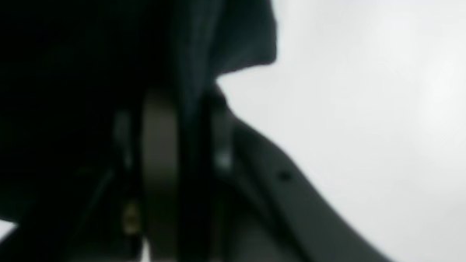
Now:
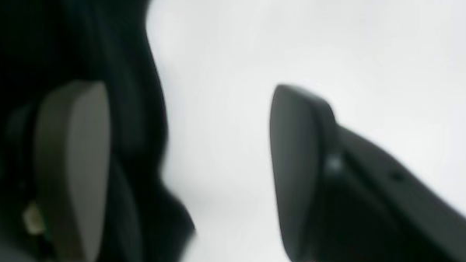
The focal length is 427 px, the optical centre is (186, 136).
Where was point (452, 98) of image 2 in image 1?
out of view
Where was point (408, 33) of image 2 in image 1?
out of view
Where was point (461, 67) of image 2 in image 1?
out of view
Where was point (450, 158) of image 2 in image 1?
out of view
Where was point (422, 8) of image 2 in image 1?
out of view
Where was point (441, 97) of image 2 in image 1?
out of view
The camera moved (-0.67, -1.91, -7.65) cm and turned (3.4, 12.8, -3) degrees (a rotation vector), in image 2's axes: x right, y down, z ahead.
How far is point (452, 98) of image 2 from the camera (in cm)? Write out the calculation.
In image 1: out of view, so can't triangulate
Depth ≈ 22.4 cm
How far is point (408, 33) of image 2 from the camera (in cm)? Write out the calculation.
In image 1: out of view, so can't triangulate
Depth ≈ 22.0 cm
